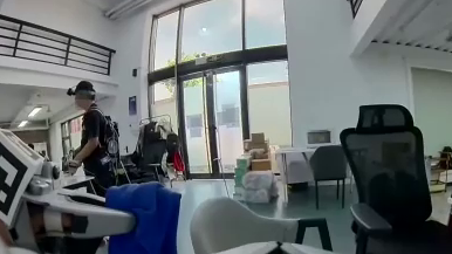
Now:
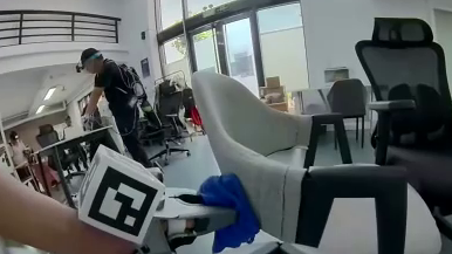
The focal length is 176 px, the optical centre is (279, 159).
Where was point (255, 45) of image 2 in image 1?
[243, 97]
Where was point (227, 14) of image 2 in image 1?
[219, 65]
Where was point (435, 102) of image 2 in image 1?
[411, 187]
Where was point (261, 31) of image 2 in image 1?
[249, 83]
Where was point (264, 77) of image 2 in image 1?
[249, 130]
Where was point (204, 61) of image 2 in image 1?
[192, 107]
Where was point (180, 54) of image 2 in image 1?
[169, 92]
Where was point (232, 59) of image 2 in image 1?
[219, 108]
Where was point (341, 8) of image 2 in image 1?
[325, 69]
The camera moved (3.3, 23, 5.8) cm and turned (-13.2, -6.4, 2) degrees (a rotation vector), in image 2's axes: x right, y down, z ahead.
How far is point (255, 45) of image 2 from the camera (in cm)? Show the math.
In image 1: (243, 97)
Lens distortion: too large to triangulate
Depth by eye ~ 297.2 cm
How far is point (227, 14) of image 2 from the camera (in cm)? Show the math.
In image 1: (219, 65)
Lens distortion: too large to triangulate
Depth by eye ~ 278.8 cm
